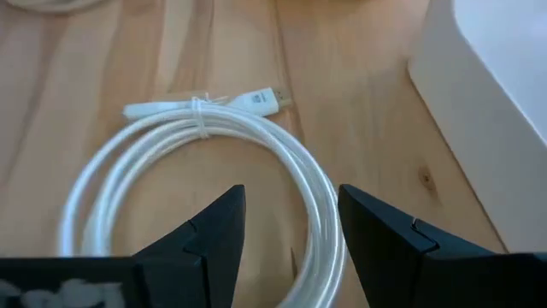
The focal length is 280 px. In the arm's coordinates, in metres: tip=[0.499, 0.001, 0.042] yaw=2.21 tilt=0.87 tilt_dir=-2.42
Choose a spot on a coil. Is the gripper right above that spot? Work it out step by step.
Coil: at (229, 120)
Spot straight below the gripper: (300, 228)
Offset right in the picture ~ -0.041 m
Offset up in the picture ~ 0.064 m
Picture right, in the arm's axes = (cos(yaw), sin(yaw)) = (cos(2.21), sin(2.21)) = (-0.597, 0.803)
Picture up, in the arm's axes = (-sin(yaw), cos(yaw)) = (-0.803, -0.597)
Move = offset right * picture right + offset up * picture up = -0.041 * (-0.597, 0.803) + 0.064 * (-0.803, -0.597) = (-0.027, -0.071) m
New position = tip + move = (0.499, 0.001) + (-0.027, -0.071) = (0.472, -0.070) m
Length of the move = sqrt((-0.027)**2 + (-0.071)**2) = 0.076 m
Lined up (within 0.02 m)? 0.076 >= 0.02, so no
